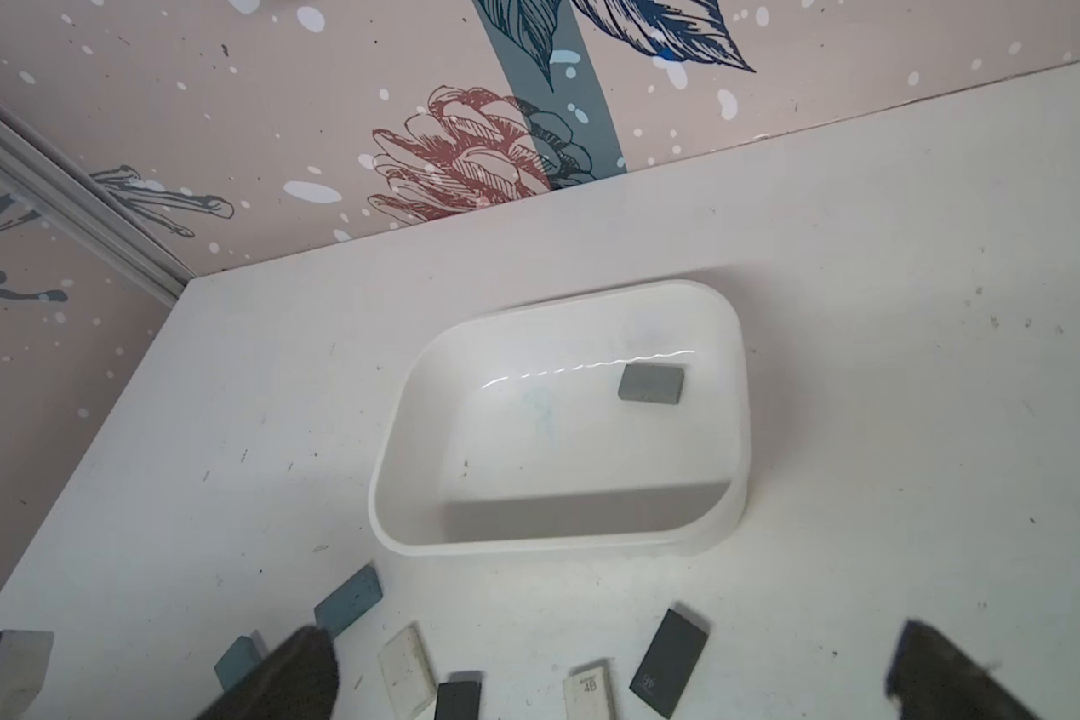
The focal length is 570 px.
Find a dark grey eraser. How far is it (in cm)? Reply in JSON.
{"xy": [649, 381], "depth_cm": 41.7}
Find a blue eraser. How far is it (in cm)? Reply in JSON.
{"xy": [355, 597], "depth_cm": 39.8}
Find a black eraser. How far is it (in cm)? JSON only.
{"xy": [678, 643], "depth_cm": 31.7}
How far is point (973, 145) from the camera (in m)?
0.454
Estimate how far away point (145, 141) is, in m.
0.616
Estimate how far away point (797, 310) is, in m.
0.424
